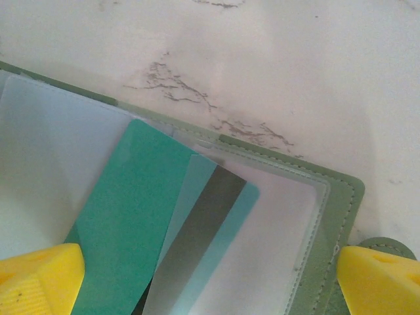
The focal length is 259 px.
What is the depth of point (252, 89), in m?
0.104
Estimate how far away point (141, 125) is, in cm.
9.4
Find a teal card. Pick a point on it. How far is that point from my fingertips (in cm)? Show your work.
Where the fingertips would meet: at (211, 259), depth ≈ 9.3 cm
Teal card: at (131, 216), depth ≈ 9.4 cm
Ahead = object depth - fingertip depth = 9.4 - 9.3 = 0.1 cm
Right of the fingertips ≈ -2.9 cm
Down from the fingertips ≈ -1.5 cm
Total distance = sqrt(ahead^2 + right^2 + down^2) = sqrt(0.1^2 + (-2.9)^2 + (-1.5)^2) = 3.3 cm
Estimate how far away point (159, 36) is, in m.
0.108
